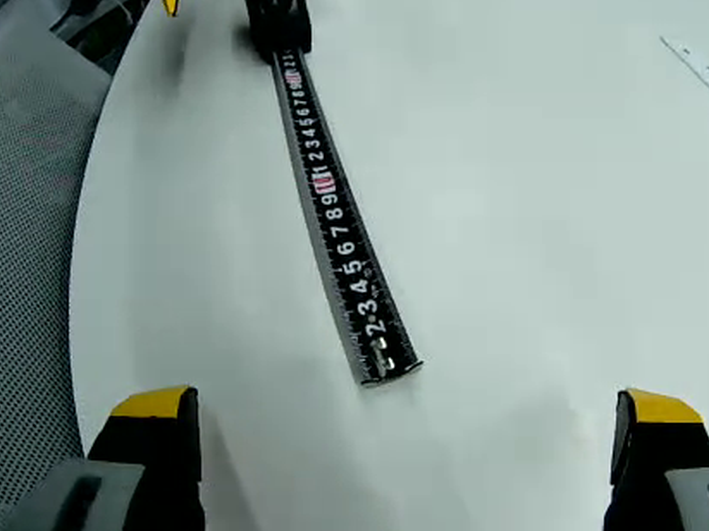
the tape measure at [394, 360]_width - 0.027m.
sensor-to-tape measure at [394, 360] distance - 0.147m.
